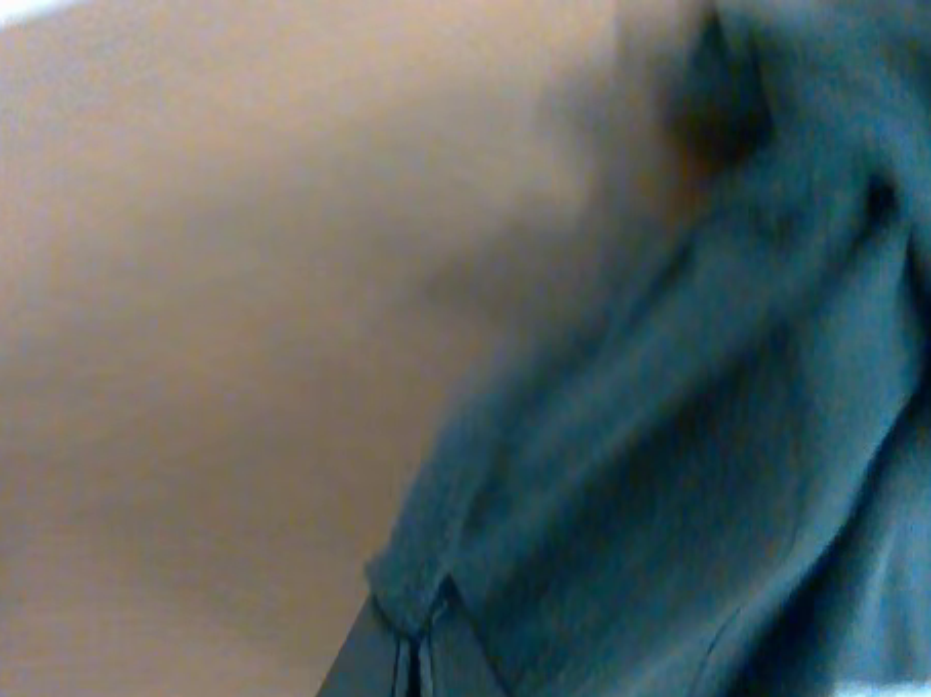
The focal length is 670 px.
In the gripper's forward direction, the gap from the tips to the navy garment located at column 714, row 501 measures 11.6 centimeters.
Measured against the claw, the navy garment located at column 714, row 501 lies right.
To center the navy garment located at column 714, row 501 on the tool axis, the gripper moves 10.2 centimeters to the right and 7.0 centimeters down.
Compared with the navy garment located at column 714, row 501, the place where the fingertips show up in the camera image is lower.
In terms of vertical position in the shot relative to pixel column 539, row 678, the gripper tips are further up.
